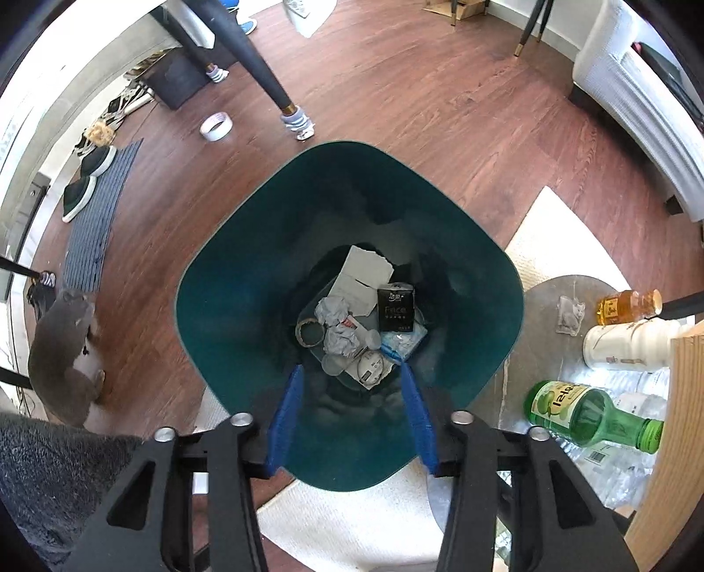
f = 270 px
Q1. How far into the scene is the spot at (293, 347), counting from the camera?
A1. 43 cm

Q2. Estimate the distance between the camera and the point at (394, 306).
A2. 39 cm

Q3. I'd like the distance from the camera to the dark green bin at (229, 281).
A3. 24 cm

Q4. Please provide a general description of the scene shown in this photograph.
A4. The camera looks down into a dark green container holding crumpled paper, a small black box and other discarded items, with two blue gripper fingertips in the foreground. Around it is a reddish-brown wood-look floor, with shoes and a grey mat to the left and several bottles to the right. Furniture legs and part of a white upholstered seat are visible towards the top.

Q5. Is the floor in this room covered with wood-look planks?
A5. Yes, reddish-brown planks.

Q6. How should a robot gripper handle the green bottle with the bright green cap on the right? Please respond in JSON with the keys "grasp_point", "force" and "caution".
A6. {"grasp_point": "around the middle of the body", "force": "gentle but firm", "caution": "The bottle is lying on its side and may roll, and other bottles are close by, so approach slowly and lift it clear of them."}

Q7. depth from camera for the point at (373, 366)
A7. 43 cm

